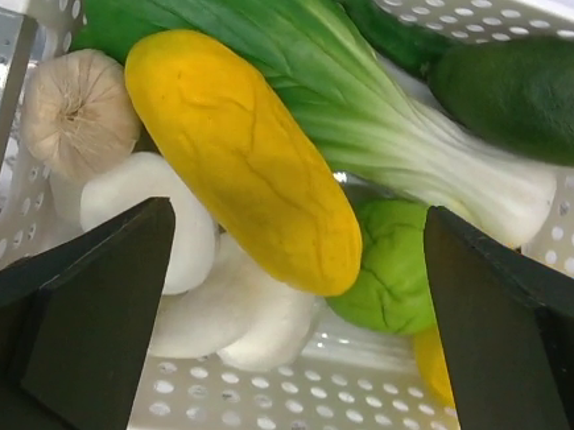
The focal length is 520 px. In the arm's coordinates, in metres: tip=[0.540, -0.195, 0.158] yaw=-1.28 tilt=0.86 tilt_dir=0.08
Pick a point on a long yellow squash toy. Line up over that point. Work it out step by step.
Long yellow squash toy: pixel (217, 122)
Spot straight below the gripper: (275, 203)
Error right in the picture ≈ -0.021 m
Error up in the picture ≈ 0.029 m
Picture right, in the arm's axes = (cos(yaw), sin(yaw)) = (cos(-1.28), sin(-1.28)) = (0.287, -0.958)
Picture up, in the arm's axes = (-sin(yaw), cos(yaw)) = (0.958, 0.287)
Move = error right × picture right + error up × picture up = -0.021 × (0.287, -0.958) + 0.029 × (0.958, 0.287) = (0.022, 0.028) m
Goal = tip + move = (0.540, -0.195) + (0.022, 0.028) = (0.562, -0.167) m
Length of the move = √(0.022² + 0.028²) = 0.036 m
Lined up already (within 0.02 m)? 0.036 ≥ 0.02, so no
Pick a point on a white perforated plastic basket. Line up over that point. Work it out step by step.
White perforated plastic basket: pixel (352, 404)
Spot straight below the gripper: (275, 203)
Error right in the picture ≈ 0.047 m
Error up in the picture ≈ -0.109 m
Picture right, in the arm's axes = (cos(yaw), sin(yaw)) = (cos(-1.28), sin(-1.28)) = (0.287, -0.958)
Picture up, in the arm's axes = (-sin(yaw), cos(yaw)) = (0.958, 0.287)
Move = error right × picture right + error up × picture up = 0.047 × (0.287, -0.958) + (-0.109) × (0.958, 0.287) = (-0.091, -0.076) m
Goal = tip + move = (0.540, -0.195) + (-0.091, -0.076) = (0.449, -0.271) m
Length of the move = √((-0.091)² + (-0.076)²) = 0.119 m
Lined up already (within 0.02 m)? 0.119 ≥ 0.02, so no
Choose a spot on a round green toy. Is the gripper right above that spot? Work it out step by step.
Round green toy: pixel (387, 300)
Spot straight below the gripper: (275, 203)
Error right in the picture ≈ 0.054 m
Error up in the picture ≈ -0.049 m
Picture right, in the arm's axes = (cos(yaw), sin(yaw)) = (cos(-1.28), sin(-1.28)) = (0.287, -0.958)
Picture up, in the arm's axes = (-sin(yaw), cos(yaw)) = (0.958, 0.287)
Move = error right × picture right + error up × picture up = 0.054 × (0.287, -0.958) + (-0.049) × (0.958, 0.287) = (-0.031, -0.066) m
Goal = tip + move = (0.540, -0.195) + (-0.031, -0.066) = (0.509, -0.261) m
Length of the move = √((-0.031)² + (-0.066)²) = 0.073 m
Lined up (within 0.02 m)? 0.073 ≥ 0.02, so no
